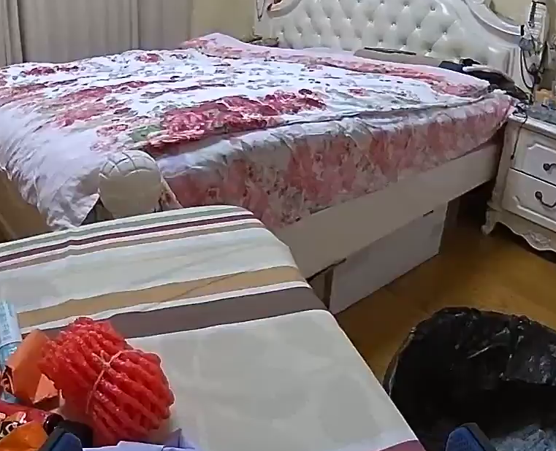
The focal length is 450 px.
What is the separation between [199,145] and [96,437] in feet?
1.985

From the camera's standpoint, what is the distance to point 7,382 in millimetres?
209

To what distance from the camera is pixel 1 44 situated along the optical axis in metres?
2.204

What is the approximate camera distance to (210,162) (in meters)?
0.730

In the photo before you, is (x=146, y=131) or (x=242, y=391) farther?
(x=146, y=131)

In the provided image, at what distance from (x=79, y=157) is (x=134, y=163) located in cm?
14.1

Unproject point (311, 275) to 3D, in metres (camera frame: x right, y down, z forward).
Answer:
(0.080, 0.118, 1.058)

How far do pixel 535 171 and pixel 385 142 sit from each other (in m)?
0.935

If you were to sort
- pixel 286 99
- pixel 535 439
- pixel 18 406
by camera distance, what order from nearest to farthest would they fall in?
pixel 18 406, pixel 535 439, pixel 286 99

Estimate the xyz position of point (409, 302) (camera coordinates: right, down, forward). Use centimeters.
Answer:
(42.4, 23.7, 138.5)

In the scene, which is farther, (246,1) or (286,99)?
(246,1)

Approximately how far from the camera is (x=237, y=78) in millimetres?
1337

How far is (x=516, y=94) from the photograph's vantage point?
174.8cm

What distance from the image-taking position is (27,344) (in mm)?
231

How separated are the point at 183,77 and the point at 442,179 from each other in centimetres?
89.0

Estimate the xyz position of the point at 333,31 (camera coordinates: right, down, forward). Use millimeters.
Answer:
(331, -1179, 2502)

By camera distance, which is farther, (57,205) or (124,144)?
(124,144)

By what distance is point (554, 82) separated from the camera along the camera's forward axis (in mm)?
1713

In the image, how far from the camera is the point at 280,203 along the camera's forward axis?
0.886 meters

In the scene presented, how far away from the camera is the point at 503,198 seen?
174.5 centimetres

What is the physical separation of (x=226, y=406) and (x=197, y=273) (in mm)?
140

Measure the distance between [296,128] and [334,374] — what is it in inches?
27.21

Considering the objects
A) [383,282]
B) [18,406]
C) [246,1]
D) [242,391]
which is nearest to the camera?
[18,406]
